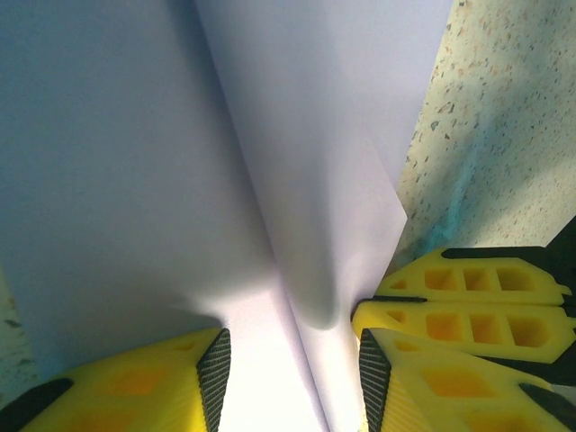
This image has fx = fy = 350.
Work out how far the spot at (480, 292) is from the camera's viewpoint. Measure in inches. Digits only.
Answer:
4.6
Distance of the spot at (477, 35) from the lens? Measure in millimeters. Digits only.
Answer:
108
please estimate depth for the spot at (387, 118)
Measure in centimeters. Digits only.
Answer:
9.7
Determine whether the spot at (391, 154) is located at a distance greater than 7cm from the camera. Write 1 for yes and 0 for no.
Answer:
1
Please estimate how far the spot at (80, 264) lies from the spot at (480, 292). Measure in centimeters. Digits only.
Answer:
11.7
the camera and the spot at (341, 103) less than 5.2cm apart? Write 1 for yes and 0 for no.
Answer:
0
